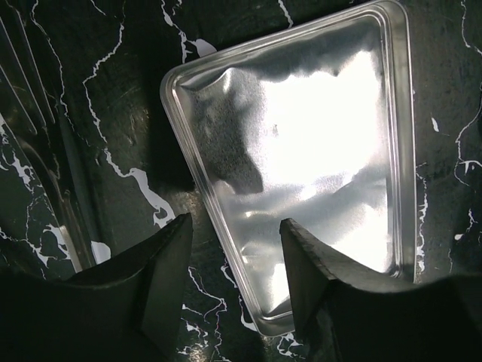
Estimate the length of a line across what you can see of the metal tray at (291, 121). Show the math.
True size: about 12.8 cm
Edges: (207, 208), (412, 134)
Size in pixels = sqrt((412 - 207)^2 + (208 - 134)^2) = 218 px
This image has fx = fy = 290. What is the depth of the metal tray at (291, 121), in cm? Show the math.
Distance from the camera = focal length * true size / size in pixels = 290 * 12.8 / 218 = 17.0 cm
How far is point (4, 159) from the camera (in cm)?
14.6
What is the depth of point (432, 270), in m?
0.224
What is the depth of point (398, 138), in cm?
17.0
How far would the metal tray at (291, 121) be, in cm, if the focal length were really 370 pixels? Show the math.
Distance from the camera = focal length * true size / size in pixels = 370 * 12.8 / 218 = 21.7 cm
